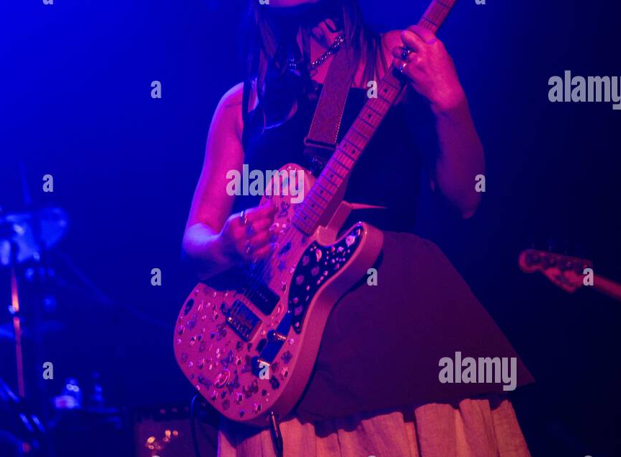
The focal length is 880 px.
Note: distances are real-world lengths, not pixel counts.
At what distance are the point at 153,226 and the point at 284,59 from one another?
0.73 m

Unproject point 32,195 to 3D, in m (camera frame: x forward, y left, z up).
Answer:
(2.99, 0.96, 0.11)

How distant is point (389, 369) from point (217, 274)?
0.63 meters

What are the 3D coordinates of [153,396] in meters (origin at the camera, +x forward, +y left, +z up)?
(2.96, 0.53, -0.57)

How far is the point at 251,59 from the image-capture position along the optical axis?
2.98m

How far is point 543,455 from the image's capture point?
9.53 ft

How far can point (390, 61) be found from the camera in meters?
2.86

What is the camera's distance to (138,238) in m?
3.03

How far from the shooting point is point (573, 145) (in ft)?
9.72

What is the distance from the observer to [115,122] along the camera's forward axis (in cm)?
305

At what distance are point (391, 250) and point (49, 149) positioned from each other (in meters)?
1.24

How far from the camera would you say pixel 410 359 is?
272 cm

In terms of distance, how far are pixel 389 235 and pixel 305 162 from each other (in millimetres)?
350

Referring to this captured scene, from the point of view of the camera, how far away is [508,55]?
2981mm

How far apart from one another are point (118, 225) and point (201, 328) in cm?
50

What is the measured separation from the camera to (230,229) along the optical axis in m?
2.75

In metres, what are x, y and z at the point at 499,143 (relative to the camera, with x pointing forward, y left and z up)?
(2.95, -0.63, 0.28)

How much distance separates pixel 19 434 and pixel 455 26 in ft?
6.56
